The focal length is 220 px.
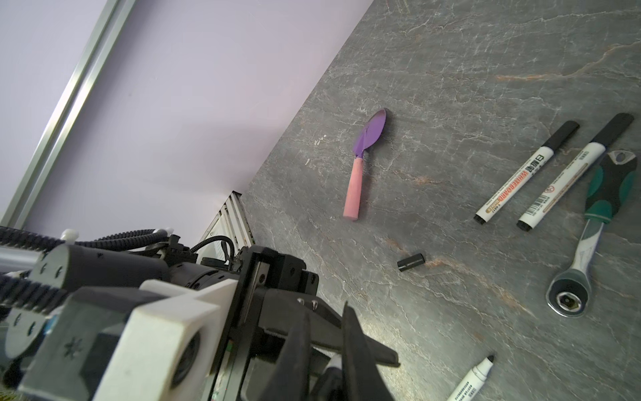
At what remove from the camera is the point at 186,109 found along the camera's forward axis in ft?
1.730

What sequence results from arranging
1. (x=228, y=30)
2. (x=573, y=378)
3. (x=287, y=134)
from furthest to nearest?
(x=287, y=134), (x=228, y=30), (x=573, y=378)

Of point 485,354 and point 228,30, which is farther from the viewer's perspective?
point 228,30

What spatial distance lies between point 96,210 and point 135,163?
0.507 ft

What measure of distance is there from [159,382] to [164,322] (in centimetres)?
1.5

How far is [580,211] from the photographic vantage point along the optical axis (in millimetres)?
223

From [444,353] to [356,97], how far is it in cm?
43.9

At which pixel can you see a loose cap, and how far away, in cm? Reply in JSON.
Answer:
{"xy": [410, 262], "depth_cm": 29.8}

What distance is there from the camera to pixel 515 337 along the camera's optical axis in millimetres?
224

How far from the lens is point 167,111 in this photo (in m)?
0.513

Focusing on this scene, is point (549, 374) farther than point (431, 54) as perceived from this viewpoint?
No

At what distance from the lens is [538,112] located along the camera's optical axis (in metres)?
0.271

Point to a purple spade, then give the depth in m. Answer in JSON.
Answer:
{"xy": [353, 190], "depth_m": 0.381}

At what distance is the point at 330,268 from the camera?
389 millimetres

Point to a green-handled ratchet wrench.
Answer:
(597,208)

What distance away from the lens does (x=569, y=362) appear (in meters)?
0.198

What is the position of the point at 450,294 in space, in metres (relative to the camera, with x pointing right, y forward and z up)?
(0.154, 0.269, -0.111)

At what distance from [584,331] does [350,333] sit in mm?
261

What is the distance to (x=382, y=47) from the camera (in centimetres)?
48.6

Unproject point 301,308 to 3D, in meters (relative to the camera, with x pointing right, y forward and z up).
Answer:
(-0.012, 0.136, -0.064)
